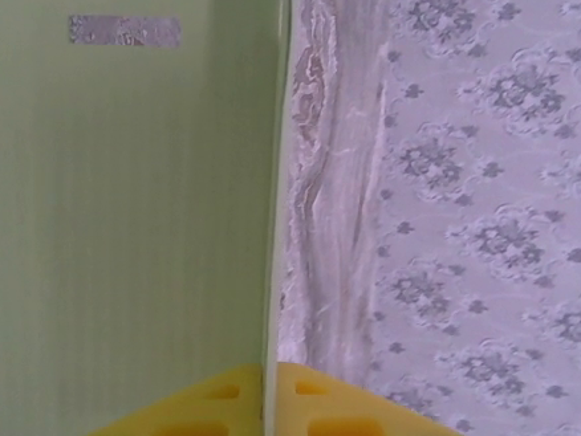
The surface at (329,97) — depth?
316 millimetres
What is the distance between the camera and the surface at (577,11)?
355 millimetres
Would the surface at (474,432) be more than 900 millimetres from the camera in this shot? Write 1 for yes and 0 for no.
0
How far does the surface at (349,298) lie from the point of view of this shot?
399 millimetres
